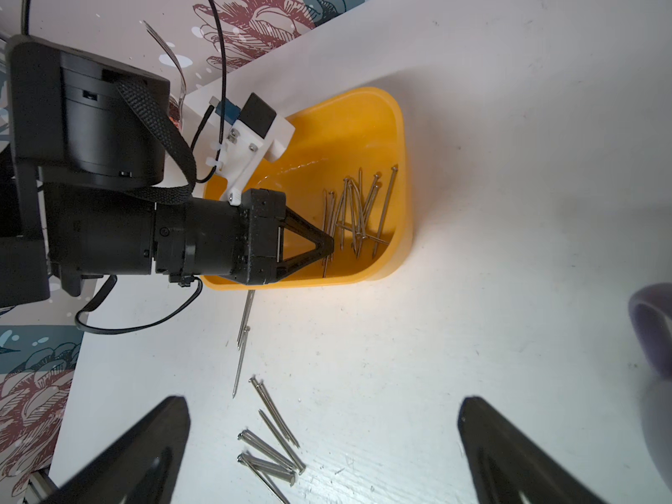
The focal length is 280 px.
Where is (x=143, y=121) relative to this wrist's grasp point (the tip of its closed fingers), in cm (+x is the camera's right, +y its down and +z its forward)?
(-10.0, -11.5, 5.1)

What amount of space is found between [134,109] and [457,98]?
0.885 ft

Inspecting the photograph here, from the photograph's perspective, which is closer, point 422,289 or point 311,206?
point 422,289

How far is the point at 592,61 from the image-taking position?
232 mm

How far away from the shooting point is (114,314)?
1.646ft

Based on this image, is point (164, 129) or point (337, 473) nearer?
point (164, 129)

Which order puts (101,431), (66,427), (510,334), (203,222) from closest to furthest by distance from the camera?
1. (203,222)
2. (510,334)
3. (101,431)
4. (66,427)

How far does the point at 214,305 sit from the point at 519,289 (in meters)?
0.344

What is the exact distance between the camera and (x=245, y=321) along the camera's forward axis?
345 millimetres

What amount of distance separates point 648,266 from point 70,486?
29.4cm

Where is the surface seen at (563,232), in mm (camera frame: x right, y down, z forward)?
(167, -13, 218)

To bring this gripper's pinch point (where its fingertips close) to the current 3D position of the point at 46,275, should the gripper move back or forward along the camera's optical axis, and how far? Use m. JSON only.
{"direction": "forward", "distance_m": 0.038}

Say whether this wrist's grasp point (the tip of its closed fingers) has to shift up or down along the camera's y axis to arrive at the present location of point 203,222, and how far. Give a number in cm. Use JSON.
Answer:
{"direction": "up", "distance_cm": 6.8}

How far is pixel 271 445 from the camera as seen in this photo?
0.293 meters

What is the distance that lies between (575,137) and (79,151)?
32.8 cm

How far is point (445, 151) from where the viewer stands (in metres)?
0.273

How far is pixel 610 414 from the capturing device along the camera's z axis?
0.188 metres

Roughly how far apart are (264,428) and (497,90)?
0.386 metres

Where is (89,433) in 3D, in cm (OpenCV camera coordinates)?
(-42.0, 28.8, 46.1)

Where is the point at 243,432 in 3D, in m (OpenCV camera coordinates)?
(-0.103, 0.187, 0.310)

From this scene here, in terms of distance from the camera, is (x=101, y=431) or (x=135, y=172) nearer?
(x=135, y=172)

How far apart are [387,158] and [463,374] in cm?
19.9

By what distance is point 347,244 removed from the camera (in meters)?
0.298

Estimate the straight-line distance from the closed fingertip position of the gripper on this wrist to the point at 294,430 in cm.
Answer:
22.7

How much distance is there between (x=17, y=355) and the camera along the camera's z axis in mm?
515

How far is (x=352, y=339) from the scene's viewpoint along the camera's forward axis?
277 millimetres

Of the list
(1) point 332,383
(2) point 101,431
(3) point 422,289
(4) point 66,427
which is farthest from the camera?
(4) point 66,427
